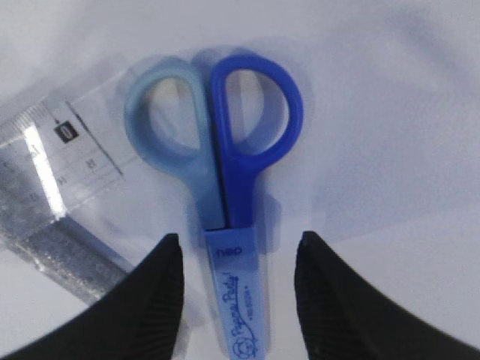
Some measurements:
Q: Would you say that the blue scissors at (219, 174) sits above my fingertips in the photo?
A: Yes
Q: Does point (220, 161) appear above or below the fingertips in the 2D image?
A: Above
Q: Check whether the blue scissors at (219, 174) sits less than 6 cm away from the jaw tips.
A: Yes
